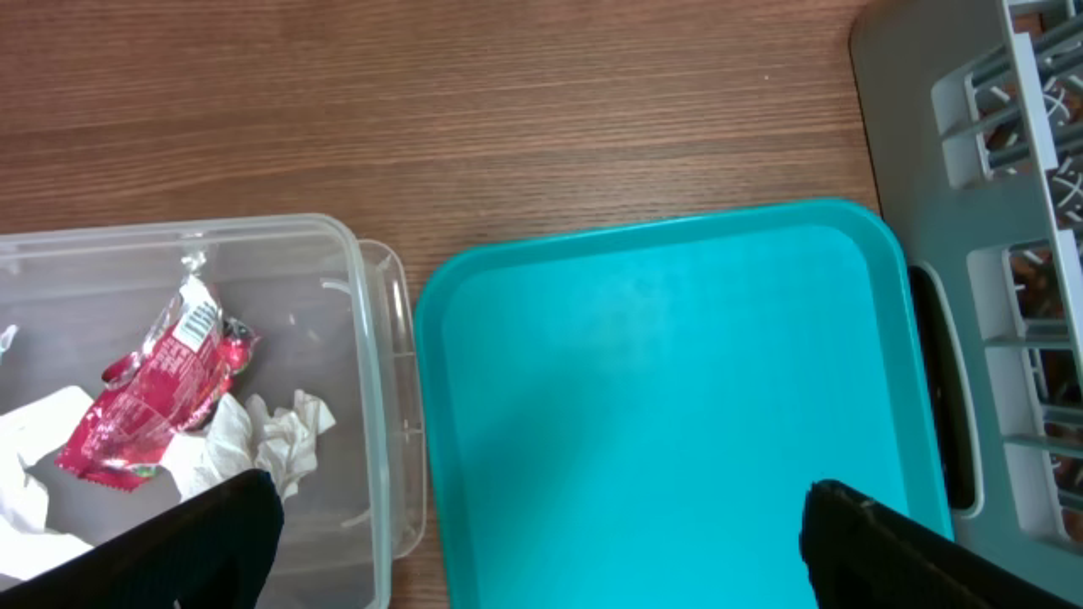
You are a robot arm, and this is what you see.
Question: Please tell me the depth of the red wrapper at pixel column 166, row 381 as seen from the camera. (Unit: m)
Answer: 0.298 m

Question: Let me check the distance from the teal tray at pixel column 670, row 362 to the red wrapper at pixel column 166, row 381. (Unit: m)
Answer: 0.289 m

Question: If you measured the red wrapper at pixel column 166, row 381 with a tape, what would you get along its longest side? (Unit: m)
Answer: 0.118 m

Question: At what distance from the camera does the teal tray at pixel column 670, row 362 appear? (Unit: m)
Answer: 0.343 m

